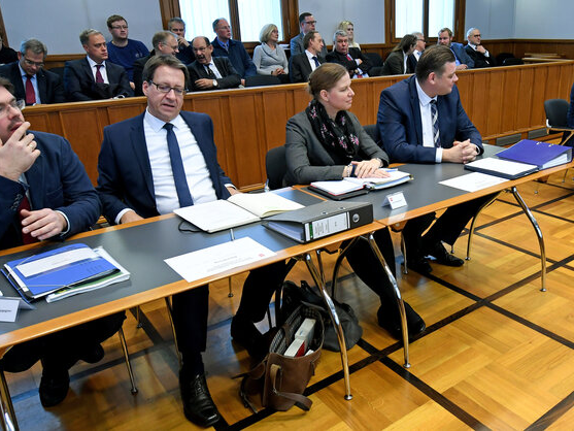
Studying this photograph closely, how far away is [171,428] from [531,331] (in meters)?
1.68

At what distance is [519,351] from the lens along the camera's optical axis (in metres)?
2.19

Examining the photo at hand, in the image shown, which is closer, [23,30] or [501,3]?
[23,30]

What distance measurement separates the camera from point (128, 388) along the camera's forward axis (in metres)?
2.18

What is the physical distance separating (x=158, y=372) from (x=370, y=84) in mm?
3664

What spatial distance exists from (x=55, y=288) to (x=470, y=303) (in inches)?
80.0

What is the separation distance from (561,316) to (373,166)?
125 centimetres

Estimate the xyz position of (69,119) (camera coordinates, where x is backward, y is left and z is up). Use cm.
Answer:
(-383, 159, 71)

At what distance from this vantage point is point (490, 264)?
120 inches

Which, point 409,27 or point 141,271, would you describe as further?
point 409,27

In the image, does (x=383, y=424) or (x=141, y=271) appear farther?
(x=383, y=424)

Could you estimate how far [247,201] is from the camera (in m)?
2.04

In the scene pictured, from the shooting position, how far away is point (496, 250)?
3257 millimetres

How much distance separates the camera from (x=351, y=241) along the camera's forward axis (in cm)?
197

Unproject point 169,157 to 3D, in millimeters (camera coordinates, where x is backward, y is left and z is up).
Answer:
(-2312, 526, 263)

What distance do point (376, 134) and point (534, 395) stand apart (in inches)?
64.2

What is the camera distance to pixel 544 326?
2.36 m

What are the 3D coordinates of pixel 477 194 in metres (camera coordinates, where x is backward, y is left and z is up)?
(-2.08, -0.82, 0.09)

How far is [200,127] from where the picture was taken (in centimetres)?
240

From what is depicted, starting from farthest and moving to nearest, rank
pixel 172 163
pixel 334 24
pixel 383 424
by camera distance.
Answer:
pixel 334 24, pixel 172 163, pixel 383 424

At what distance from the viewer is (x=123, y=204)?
2.25 meters

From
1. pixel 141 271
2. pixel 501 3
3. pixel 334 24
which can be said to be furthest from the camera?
pixel 501 3

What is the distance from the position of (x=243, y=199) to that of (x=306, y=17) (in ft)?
17.4
